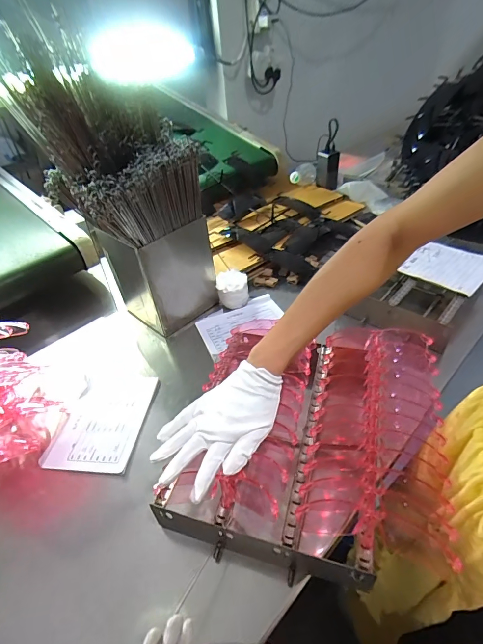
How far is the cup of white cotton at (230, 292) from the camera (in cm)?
78.1
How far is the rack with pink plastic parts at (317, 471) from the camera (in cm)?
47.6
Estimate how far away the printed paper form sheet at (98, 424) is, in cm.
59.2
